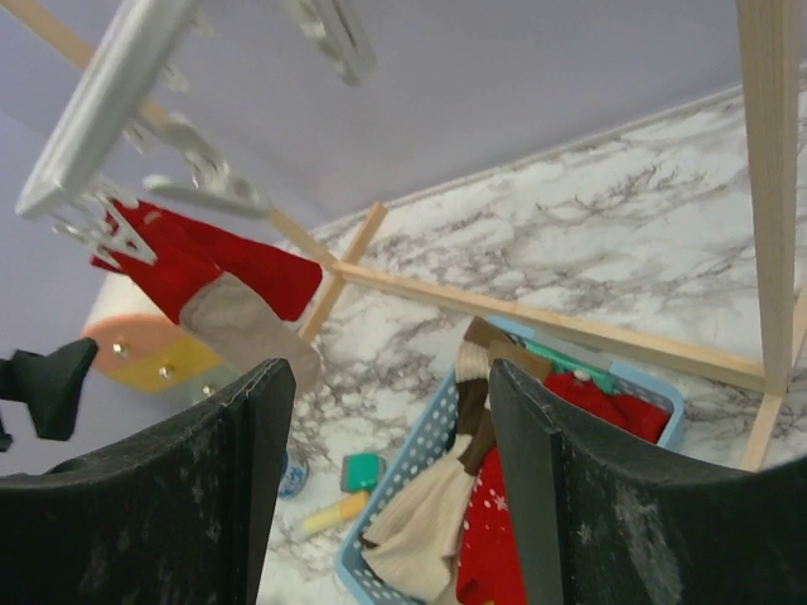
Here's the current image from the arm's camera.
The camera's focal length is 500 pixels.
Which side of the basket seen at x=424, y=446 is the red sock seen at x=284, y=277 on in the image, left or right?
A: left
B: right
A
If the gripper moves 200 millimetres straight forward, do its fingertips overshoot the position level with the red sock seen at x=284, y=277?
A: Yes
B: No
B
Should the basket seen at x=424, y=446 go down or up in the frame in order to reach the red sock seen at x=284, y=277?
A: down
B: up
B
